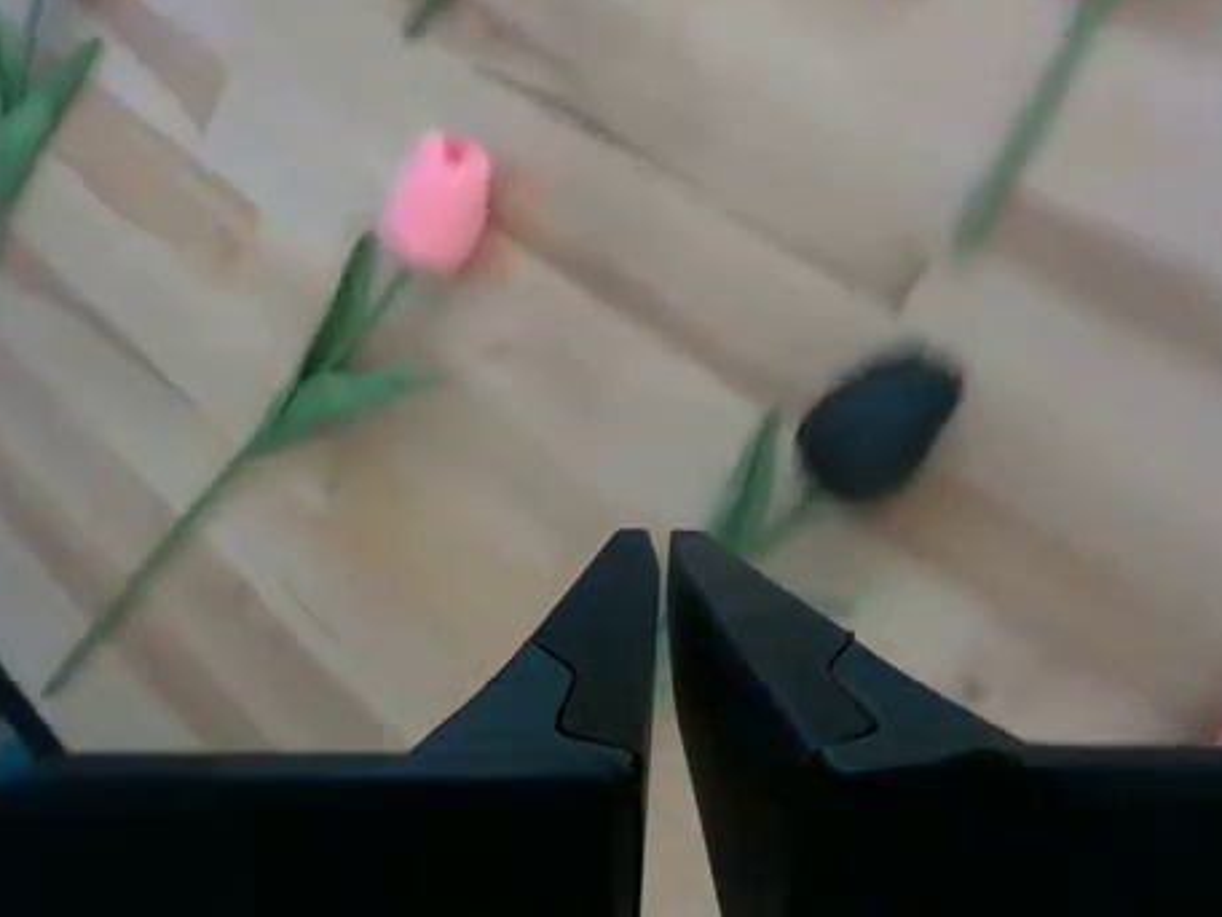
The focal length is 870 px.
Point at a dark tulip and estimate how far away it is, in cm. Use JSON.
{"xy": [874, 422], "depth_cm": 22.7}
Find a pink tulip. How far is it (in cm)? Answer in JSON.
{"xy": [440, 205], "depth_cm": 28.4}
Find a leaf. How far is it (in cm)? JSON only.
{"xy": [338, 395], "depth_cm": 32.7}
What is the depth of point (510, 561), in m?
0.304
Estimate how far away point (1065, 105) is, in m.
0.226
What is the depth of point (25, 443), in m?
0.426
